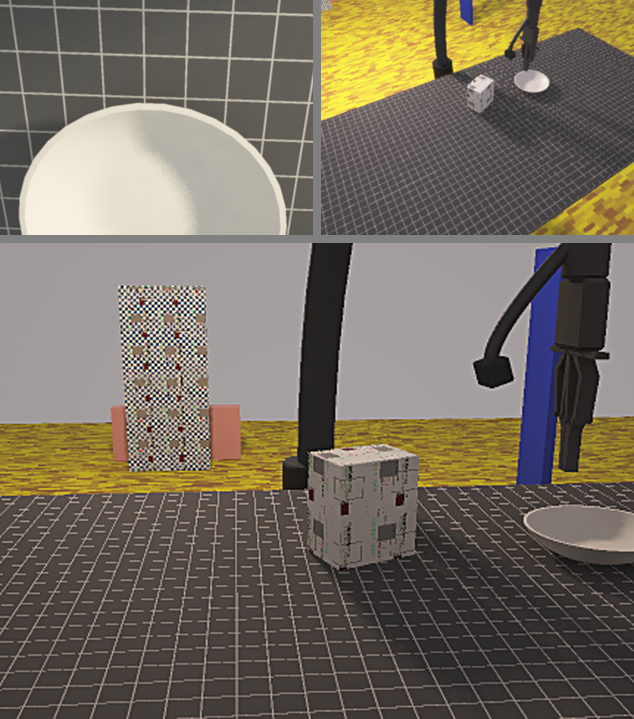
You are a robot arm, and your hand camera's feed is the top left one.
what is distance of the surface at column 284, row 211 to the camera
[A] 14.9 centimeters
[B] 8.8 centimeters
[A]
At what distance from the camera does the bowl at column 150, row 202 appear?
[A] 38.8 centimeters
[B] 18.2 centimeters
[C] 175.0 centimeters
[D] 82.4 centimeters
[B]
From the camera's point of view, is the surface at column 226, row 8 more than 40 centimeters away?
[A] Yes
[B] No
[B]
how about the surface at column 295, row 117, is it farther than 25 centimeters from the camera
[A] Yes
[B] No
[B]
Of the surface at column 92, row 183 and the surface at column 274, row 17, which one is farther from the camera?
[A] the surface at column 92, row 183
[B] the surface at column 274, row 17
[A]
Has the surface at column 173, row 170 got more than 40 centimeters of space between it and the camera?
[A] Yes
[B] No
[B]
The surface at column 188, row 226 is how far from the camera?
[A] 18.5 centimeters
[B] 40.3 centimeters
[A]
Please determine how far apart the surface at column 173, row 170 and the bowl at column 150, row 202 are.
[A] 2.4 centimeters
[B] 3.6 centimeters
[A]
